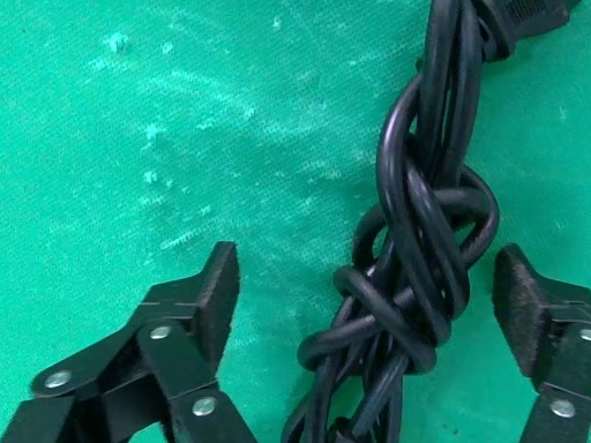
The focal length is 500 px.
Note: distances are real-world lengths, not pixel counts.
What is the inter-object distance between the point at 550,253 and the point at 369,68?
0.083 metres

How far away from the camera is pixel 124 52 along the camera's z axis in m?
0.156

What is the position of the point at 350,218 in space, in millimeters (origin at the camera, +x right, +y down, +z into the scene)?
(18, -1, 160)

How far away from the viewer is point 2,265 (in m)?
0.174

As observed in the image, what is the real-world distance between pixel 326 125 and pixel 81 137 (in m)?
0.076

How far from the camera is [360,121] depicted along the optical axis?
0.154 meters

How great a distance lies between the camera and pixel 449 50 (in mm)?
122

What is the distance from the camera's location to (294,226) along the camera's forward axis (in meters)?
0.163

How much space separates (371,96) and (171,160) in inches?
2.55

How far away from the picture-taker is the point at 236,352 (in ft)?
0.574

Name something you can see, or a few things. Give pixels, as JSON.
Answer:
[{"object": "power cord", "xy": [417, 250]}]

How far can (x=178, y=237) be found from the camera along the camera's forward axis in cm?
16.7

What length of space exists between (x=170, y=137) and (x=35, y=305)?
75 mm

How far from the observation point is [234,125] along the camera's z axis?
0.516ft

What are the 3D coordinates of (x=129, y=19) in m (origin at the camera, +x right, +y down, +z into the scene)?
(-0.048, -0.059, 0.153)
